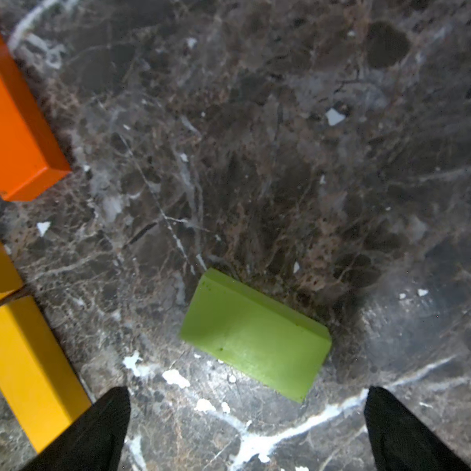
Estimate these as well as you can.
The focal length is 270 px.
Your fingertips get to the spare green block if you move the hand zero centimetres right, zero centimetres up and two centimetres forward.
